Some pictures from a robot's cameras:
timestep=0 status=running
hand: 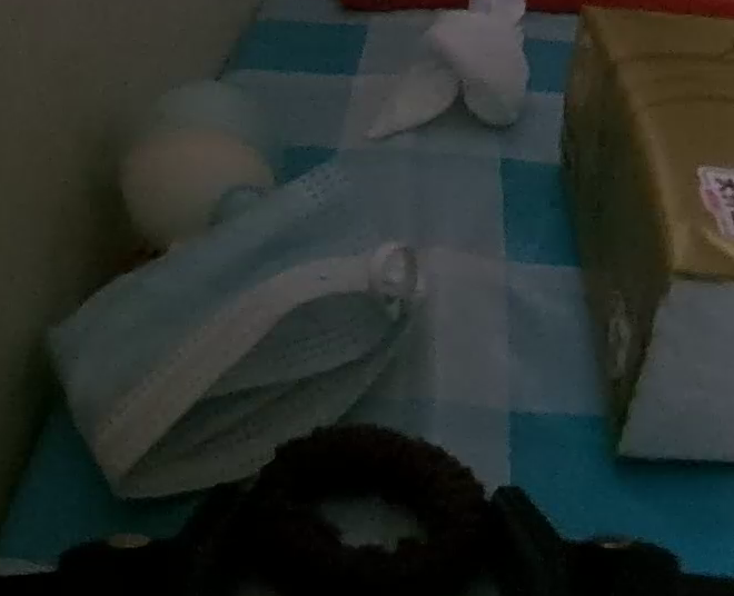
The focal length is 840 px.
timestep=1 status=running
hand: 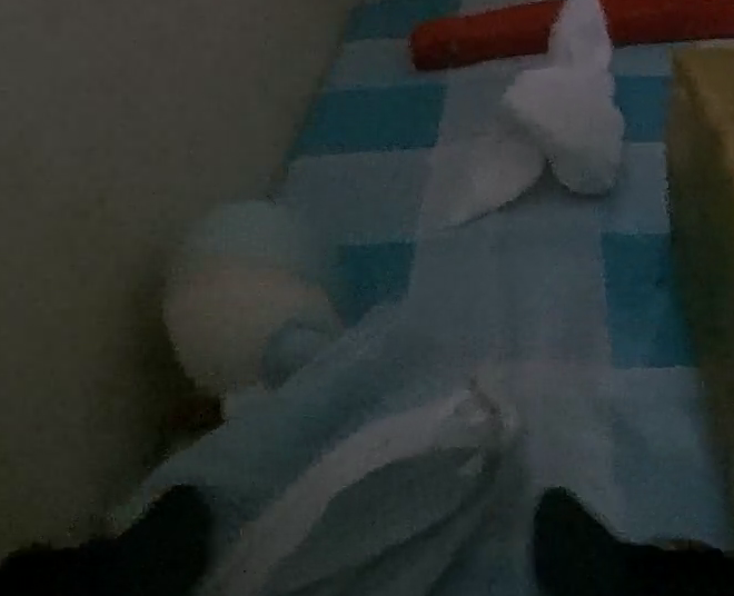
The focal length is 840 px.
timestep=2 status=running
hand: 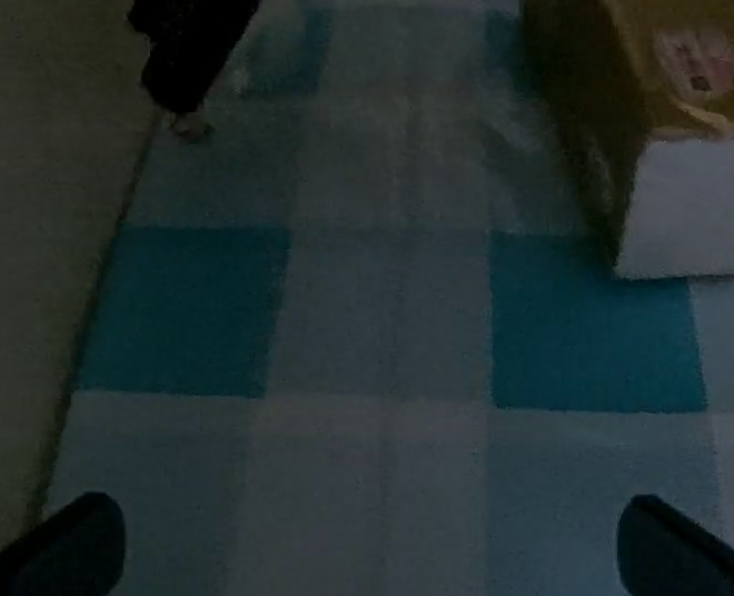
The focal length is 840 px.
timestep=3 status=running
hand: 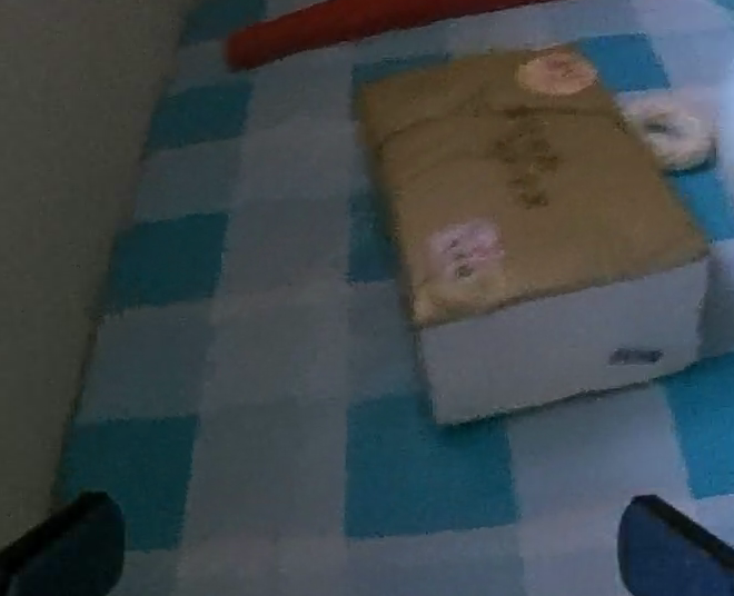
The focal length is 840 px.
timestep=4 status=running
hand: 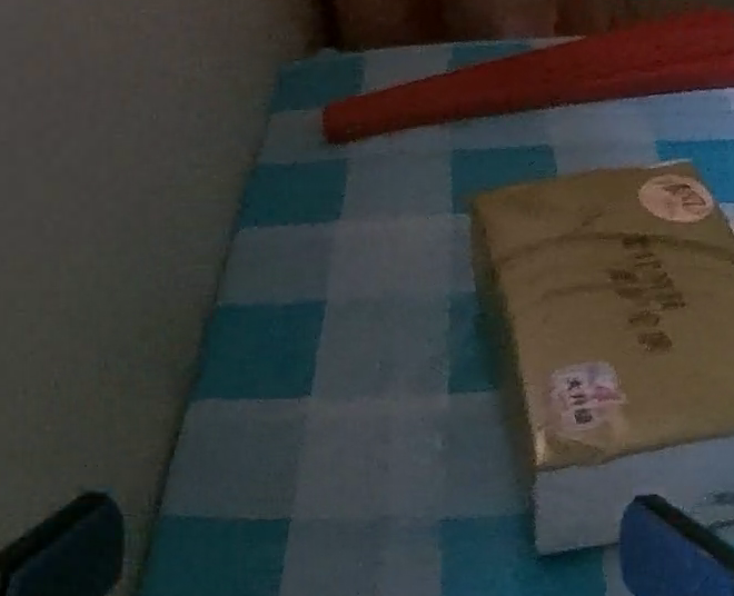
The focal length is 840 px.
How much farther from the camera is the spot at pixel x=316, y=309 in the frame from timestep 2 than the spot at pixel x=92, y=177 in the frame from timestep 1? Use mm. 40 mm
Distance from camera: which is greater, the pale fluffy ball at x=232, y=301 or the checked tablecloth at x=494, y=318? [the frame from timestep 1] The checked tablecloth
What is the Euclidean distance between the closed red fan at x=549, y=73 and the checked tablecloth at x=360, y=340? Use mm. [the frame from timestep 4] 209 mm
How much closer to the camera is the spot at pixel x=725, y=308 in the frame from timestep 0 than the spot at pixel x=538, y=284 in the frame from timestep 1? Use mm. 80 mm
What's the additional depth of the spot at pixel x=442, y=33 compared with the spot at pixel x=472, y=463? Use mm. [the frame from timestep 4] 355 mm
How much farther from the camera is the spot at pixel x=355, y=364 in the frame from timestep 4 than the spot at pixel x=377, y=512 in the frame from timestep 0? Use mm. 189 mm
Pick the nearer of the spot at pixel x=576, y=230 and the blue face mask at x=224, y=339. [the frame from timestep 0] The blue face mask at x=224, y=339
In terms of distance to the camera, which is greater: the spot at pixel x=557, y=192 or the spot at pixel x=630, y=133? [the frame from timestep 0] The spot at pixel x=557, y=192
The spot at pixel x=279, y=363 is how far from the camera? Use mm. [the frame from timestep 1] 174 mm
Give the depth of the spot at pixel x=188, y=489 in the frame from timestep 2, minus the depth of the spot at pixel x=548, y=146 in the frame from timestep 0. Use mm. -93 mm
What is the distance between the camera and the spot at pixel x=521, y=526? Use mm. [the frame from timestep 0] 122 mm
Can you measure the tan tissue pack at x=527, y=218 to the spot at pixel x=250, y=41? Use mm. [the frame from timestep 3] 267 mm
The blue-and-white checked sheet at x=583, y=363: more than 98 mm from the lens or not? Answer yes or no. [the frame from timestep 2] Yes
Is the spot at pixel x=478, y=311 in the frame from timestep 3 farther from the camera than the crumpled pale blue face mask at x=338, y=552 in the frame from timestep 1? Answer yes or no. Yes
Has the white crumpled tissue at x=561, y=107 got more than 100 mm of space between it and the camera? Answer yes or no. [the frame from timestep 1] Yes
